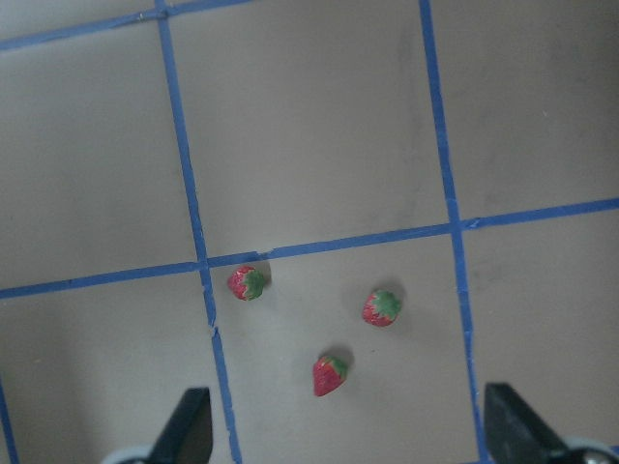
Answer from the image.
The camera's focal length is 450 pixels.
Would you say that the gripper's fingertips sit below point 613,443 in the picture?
No

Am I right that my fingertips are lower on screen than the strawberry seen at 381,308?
Yes

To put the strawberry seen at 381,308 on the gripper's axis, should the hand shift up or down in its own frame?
Down

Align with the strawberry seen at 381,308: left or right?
Right

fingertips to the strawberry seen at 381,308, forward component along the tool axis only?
23.9cm

